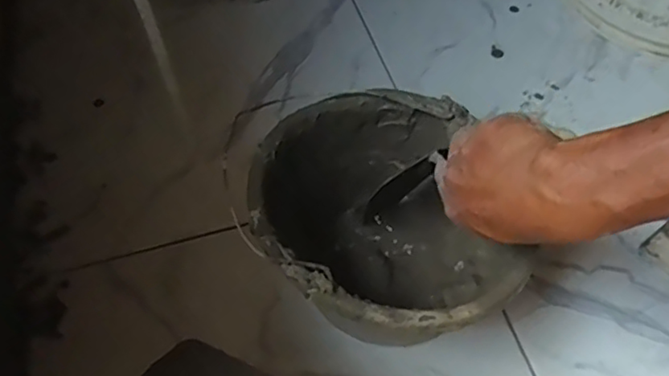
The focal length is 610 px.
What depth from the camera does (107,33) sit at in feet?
2.784

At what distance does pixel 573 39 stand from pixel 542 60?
0.061 meters

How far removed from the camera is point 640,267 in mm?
637

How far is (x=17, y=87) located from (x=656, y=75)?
0.835 m

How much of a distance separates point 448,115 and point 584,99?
32.1 centimetres

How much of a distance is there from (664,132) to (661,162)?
1.5 cm

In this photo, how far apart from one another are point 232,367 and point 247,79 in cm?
47.9

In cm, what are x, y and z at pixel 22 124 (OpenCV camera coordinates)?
(-39.1, -8.0, 76.6)

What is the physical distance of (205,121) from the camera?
2.560 feet

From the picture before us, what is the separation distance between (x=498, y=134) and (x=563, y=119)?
0.433 m

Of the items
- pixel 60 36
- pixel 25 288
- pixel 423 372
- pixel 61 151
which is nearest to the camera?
pixel 423 372

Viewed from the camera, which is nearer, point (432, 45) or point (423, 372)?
point (423, 372)

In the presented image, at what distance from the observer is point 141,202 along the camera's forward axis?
70.9cm

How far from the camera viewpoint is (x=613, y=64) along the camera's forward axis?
805mm

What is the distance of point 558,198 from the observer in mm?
330

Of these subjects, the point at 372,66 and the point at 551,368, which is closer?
the point at 551,368

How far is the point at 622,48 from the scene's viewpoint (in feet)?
2.670

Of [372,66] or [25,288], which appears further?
[372,66]

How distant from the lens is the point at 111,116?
31.08 inches

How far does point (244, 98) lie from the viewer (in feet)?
2.614

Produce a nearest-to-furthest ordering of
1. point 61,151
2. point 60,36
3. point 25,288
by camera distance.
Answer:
point 25,288 → point 61,151 → point 60,36

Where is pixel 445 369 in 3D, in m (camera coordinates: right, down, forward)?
(0.106, 0.173, 0.584)

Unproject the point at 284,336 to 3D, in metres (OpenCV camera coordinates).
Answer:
(-0.049, 0.144, 0.594)
